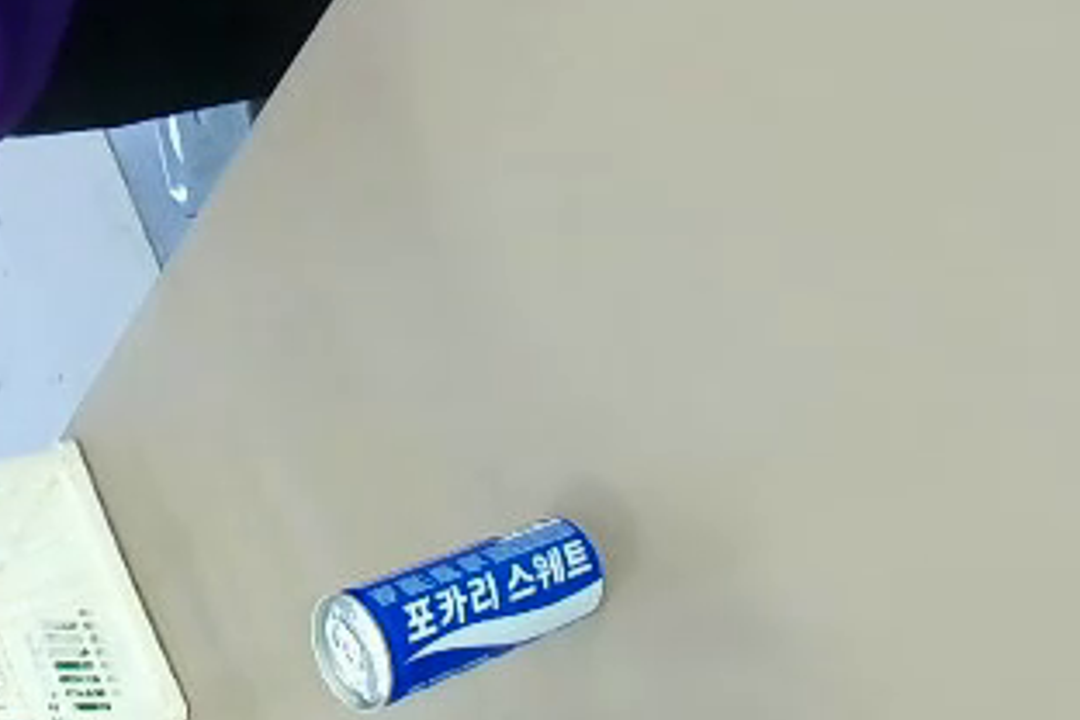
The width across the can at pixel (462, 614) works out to 47 mm.
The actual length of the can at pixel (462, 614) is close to 140 mm.
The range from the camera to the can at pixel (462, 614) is 521 mm.
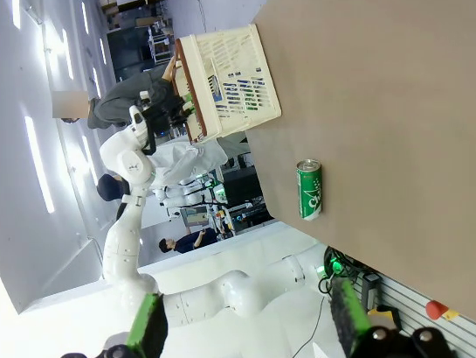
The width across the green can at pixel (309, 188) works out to 52 mm.
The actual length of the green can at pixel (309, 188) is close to 137 mm.
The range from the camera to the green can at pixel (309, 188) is 667 mm.
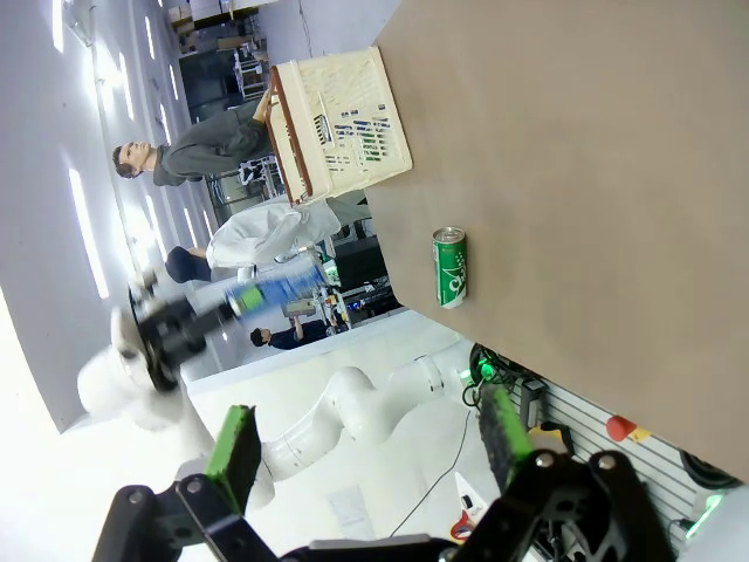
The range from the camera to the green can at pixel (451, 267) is 669 mm.
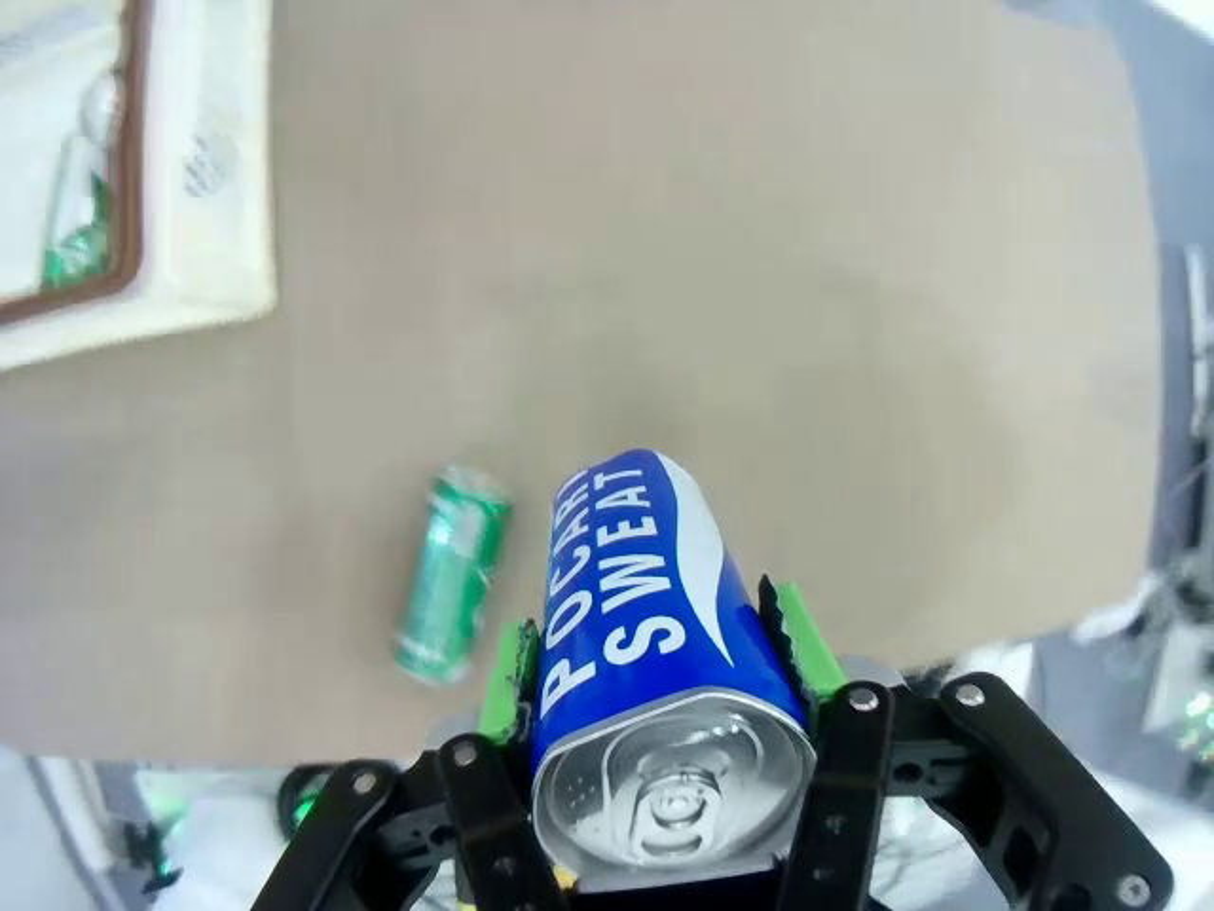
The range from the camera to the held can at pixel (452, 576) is 420 mm.
